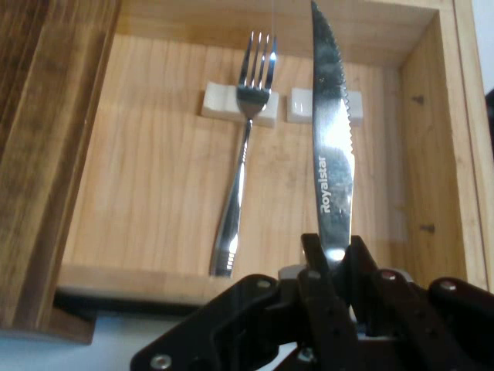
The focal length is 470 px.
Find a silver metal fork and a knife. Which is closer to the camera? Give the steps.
Silver metal fork: pixel (252, 94), depth ≈ 45.2 cm
Knife: pixel (332, 137), depth ≈ 17.7 cm
Depths: 17.7 < 45.2
Closer to the camera: knife
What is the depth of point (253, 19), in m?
0.460
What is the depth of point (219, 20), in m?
0.465
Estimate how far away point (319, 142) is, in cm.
17.7
